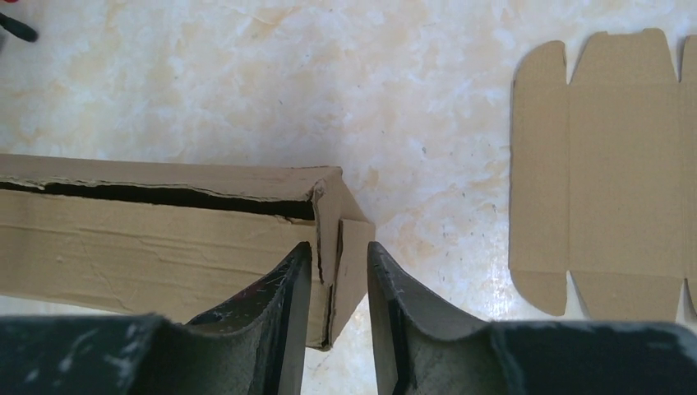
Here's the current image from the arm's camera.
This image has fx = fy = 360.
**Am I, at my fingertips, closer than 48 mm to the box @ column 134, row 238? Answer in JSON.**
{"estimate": false}

